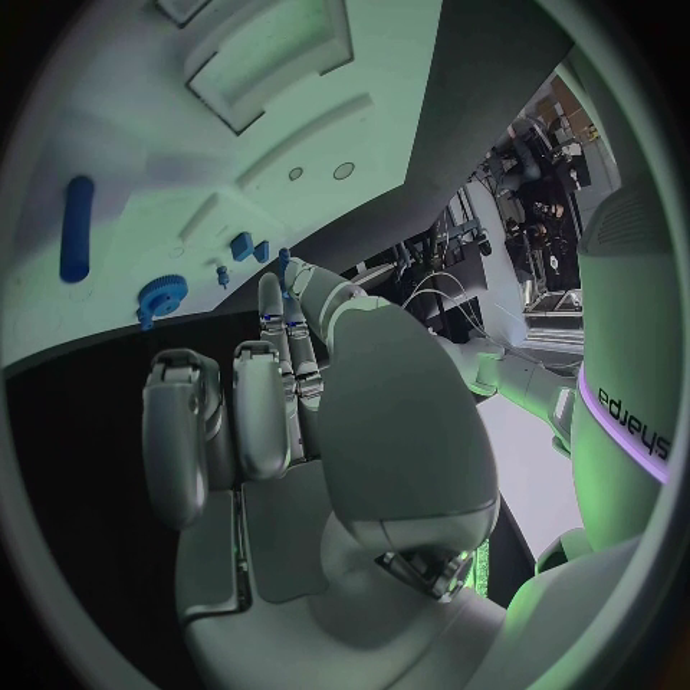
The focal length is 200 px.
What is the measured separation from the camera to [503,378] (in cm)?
37.3

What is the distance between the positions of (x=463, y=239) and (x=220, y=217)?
1.76 meters

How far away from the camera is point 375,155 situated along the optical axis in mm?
164

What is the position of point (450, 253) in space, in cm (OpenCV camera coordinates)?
(88.6, -57.6, 133.7)

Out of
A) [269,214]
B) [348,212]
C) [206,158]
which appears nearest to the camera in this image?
[206,158]

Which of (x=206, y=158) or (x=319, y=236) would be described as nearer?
(x=206, y=158)

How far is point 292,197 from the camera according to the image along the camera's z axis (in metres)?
0.17

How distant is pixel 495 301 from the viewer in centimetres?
251.5

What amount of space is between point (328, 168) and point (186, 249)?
0.15 meters

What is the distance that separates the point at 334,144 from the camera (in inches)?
4.89

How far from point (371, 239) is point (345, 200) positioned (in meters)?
0.25

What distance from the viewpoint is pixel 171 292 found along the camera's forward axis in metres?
0.16

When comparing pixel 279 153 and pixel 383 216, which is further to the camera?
pixel 383 216

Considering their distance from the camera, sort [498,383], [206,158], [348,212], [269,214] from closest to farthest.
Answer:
[206,158], [269,214], [348,212], [498,383]

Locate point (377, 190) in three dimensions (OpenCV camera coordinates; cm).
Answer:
(5.3, -17.3, 23.7)

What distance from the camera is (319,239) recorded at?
322 millimetres

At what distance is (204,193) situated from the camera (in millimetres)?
108

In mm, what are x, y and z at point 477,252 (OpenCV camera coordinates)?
(1112, -589, 1260)

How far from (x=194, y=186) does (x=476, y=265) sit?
5.805 ft

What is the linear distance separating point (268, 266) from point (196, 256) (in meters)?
0.15

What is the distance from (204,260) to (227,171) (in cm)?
10.6

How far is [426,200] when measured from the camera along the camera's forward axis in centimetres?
34.9

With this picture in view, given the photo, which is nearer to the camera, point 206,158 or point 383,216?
point 206,158
